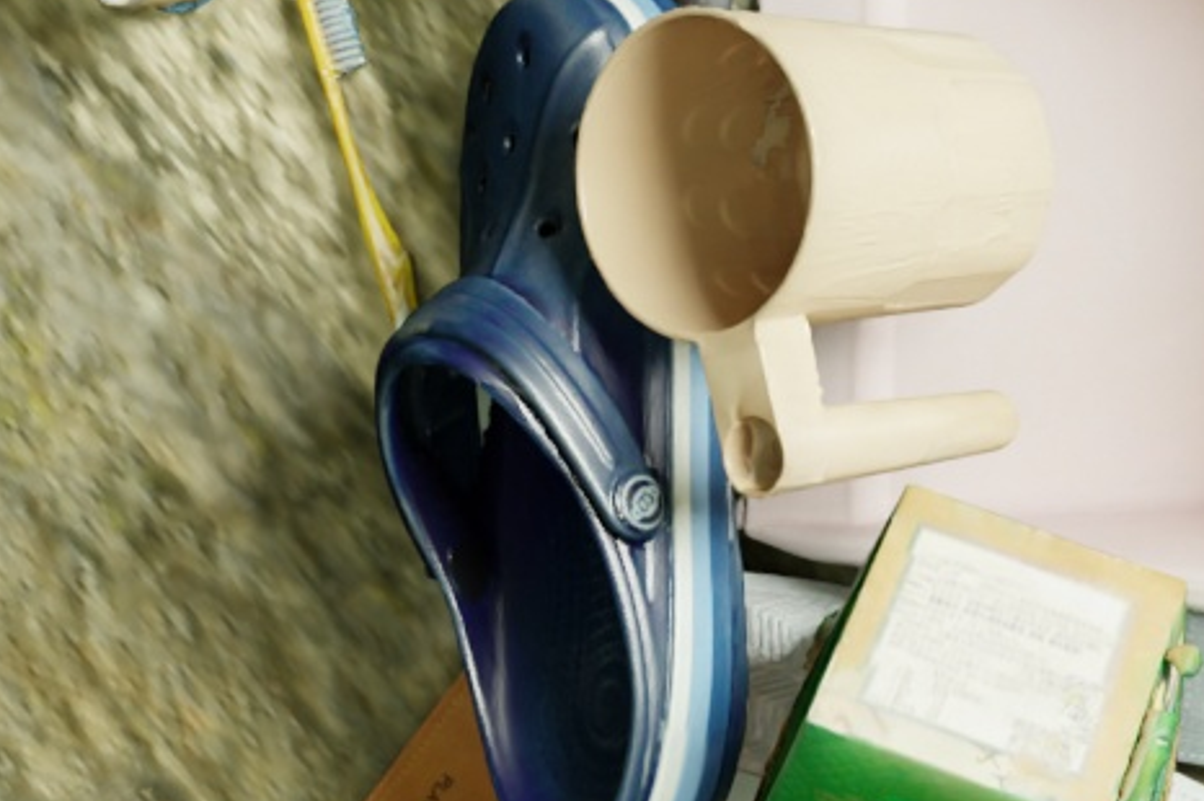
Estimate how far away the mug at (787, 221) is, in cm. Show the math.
Endpoints: (759, 13), (759, 498)
Physical size: about 12.8 cm
Size in the image = 498 - 13 = 485 px
Focal length: about 2370 px
Distance from the camera = focal length * physical size / size in the image = 2370 * 12.8 / 485 = 62.5 cm
